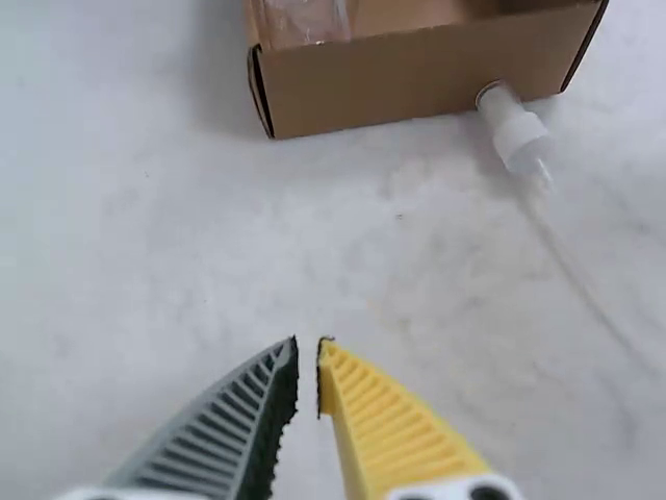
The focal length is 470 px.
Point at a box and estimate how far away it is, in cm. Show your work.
Pixel: (416, 73)
Opposite edges: (247, 69), (577, 69)
Apparent size = 577 − 247 = 330 px
True size ≈ 16.1 cm
Distance from the camera = focal length × true size ÷ apparent size = 470 × 16.1 ÷ 330 = 22.9 cm
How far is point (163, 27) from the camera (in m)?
0.288
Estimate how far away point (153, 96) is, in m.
0.261
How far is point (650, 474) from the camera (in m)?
0.157
